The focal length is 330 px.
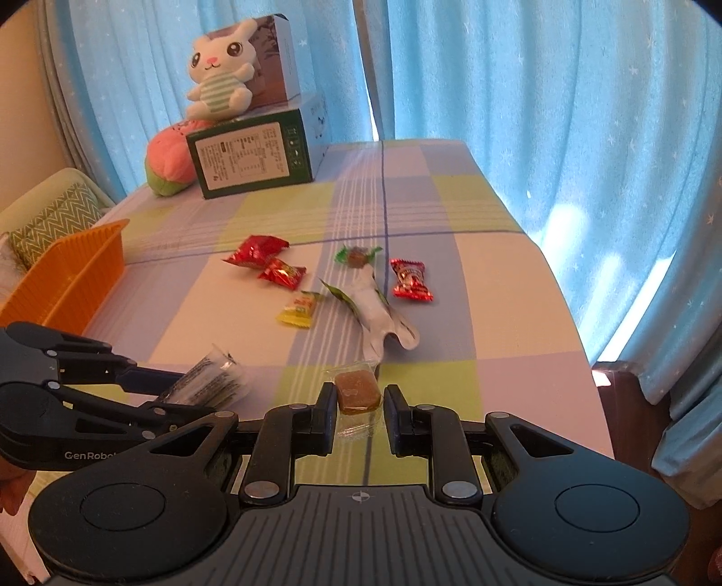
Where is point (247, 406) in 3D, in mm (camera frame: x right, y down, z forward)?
(-86, 72, 242)

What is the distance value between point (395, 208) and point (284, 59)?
39.2 centimetres

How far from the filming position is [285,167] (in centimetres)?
50.2

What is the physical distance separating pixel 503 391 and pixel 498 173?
0.65 metres

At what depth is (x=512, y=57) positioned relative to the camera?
502 mm

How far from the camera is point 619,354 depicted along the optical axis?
920 mm

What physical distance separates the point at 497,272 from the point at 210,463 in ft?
1.03

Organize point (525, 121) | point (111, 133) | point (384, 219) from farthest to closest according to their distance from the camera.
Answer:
point (111, 133) > point (525, 121) > point (384, 219)

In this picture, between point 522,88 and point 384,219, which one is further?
point 522,88

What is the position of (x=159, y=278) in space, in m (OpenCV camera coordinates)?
(-0.259, -0.044, 0.382)

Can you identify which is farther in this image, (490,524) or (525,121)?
(525,121)

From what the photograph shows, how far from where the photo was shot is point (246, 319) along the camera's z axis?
0.31m

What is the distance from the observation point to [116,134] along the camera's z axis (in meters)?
0.98

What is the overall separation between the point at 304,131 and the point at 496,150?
1.511 ft

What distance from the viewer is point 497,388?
22.8 cm

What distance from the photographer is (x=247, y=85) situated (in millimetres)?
499

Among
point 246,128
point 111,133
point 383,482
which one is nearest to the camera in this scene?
point 383,482

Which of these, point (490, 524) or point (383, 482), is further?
point (383, 482)

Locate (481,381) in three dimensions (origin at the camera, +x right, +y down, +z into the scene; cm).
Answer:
(8.9, 5.1, 23.5)

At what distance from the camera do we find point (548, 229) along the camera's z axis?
0.75 meters

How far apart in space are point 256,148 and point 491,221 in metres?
0.37

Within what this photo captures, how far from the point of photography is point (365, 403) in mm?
139

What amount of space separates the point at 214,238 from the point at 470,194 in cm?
36.3
